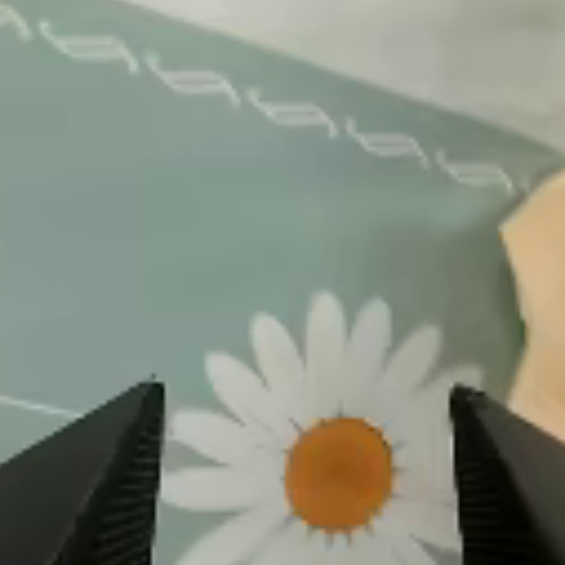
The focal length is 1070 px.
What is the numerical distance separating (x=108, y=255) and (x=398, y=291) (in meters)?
0.097

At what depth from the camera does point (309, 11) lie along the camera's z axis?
0.359 metres

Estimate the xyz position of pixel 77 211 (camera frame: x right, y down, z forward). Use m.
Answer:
(-0.063, -0.022, 0.334)

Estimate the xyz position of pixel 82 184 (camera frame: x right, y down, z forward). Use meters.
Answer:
(-0.062, -0.031, 0.335)

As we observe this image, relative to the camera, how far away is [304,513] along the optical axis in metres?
0.348

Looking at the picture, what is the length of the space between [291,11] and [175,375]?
127 millimetres

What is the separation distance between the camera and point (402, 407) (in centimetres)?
36.0

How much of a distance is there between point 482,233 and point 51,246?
14.7 cm

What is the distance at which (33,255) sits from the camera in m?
0.330

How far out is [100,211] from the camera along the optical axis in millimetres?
336

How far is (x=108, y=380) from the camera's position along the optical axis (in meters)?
0.334

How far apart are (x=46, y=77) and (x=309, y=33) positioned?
8.8 centimetres

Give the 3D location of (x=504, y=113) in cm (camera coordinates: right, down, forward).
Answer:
(7.9, -6.0, 37.6)

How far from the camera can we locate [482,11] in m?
0.376

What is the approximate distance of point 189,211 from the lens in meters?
0.344

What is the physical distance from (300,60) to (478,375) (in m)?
0.124

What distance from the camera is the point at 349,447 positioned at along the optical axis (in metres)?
0.354

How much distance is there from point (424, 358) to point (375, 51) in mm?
107
